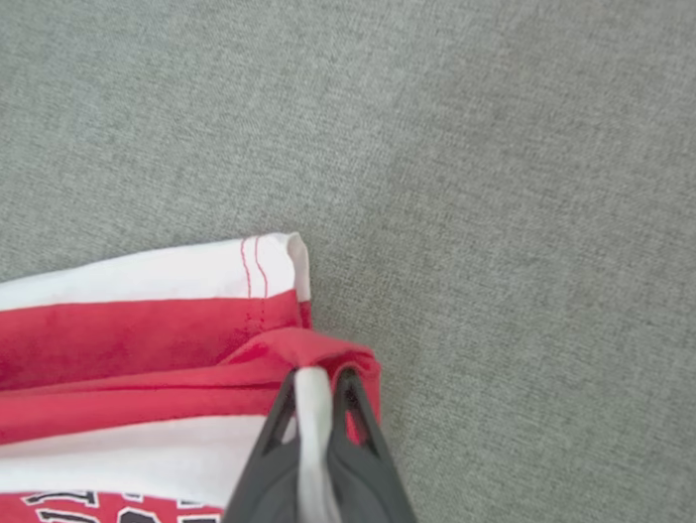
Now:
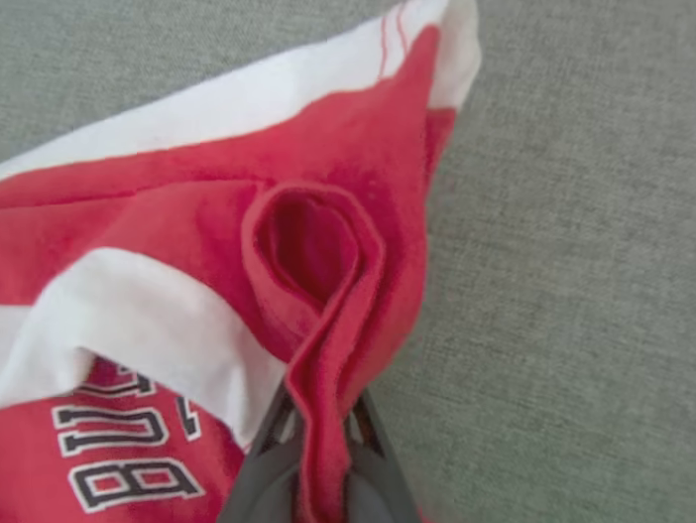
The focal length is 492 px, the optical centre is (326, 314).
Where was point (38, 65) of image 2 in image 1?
out of view
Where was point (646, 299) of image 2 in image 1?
[427, 487]
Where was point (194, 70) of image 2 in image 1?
[99, 238]
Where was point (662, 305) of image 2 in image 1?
[438, 493]
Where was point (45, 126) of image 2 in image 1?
out of view
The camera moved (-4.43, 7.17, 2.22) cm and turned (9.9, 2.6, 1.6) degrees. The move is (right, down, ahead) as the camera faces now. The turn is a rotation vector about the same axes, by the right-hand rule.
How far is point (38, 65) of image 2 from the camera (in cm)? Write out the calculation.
In image 1: out of view, so can't triangulate
Depth by eye ≈ 14.6 cm
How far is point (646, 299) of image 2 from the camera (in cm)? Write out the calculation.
In image 1: (427, 487)
Lens distortion: small
Without the rotation = (427, 487) rotated by (-9.9, -2.6, -1.6) degrees = (417, 585)
Parallax in y = 585 - 299 = 286 px
Pixels from centre = 585 - 314 = 271 px
Depth = (focal length × move down - pixels from centre × move ahead) / parallax = (492 × 7.17 - 271 × 2.22) / 286 = (3527.64 - 601.62) / 286 = 2926.02 / 286 = 10.2 cm
